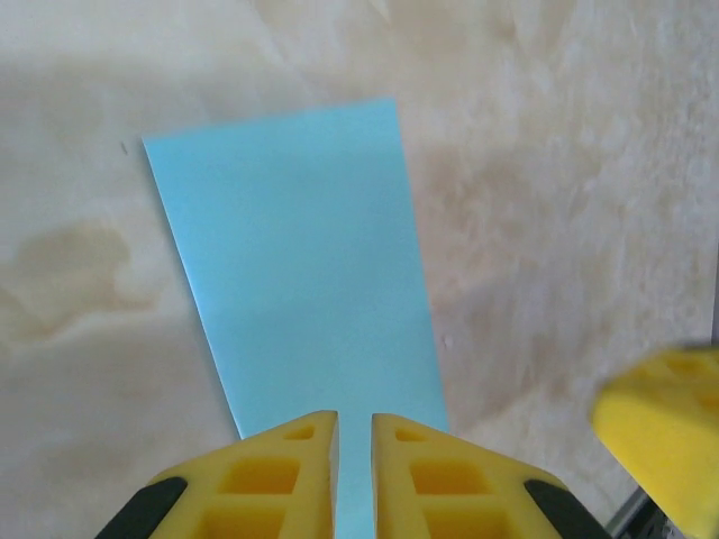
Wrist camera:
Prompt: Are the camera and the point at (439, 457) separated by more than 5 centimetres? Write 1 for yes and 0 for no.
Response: 1

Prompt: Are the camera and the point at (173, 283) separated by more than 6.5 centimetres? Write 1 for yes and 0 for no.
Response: 1

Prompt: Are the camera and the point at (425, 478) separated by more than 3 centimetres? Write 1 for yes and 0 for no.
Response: 1

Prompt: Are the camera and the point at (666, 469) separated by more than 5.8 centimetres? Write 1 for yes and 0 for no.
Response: 1

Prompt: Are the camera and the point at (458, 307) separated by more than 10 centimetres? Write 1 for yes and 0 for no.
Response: 1

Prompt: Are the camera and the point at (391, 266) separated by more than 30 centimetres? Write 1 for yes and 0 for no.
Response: 0

